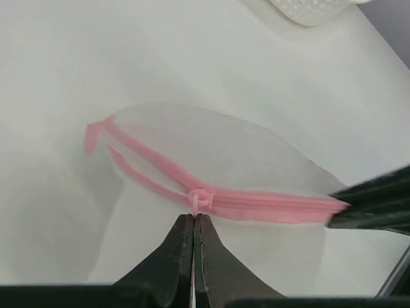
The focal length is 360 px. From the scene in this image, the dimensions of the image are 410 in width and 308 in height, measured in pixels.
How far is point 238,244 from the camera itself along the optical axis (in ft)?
1.20

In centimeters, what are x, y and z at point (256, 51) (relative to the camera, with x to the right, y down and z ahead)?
(6.7, -13.3, 48.4)

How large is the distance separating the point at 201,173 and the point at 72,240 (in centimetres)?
14.1

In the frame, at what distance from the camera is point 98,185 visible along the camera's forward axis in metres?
0.34

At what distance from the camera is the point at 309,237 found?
40.9cm

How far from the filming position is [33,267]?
11.56 inches

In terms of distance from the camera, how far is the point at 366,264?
0.43m

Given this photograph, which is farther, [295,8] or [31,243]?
[295,8]

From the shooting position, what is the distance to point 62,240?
31.0 centimetres

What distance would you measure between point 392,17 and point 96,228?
22.64 inches

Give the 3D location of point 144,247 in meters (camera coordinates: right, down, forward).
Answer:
(-0.057, 0.087, 0.333)

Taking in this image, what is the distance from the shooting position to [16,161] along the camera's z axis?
319 mm

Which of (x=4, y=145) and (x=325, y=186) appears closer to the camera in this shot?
(x=4, y=145)

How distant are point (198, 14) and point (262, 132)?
0.17m

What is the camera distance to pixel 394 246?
45.8 centimetres

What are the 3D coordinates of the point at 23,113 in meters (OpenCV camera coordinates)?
(-0.172, -0.038, 0.338)

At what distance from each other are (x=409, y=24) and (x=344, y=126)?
9.70 inches

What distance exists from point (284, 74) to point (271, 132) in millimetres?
93

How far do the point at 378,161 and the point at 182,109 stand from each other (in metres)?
0.28

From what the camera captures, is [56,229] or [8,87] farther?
[8,87]

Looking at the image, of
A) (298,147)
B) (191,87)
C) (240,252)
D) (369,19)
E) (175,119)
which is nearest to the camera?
(240,252)

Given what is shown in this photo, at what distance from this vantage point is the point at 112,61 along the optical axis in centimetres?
39.5

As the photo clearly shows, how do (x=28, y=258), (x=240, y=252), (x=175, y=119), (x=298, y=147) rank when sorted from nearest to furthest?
(x=28, y=258) → (x=240, y=252) → (x=175, y=119) → (x=298, y=147)
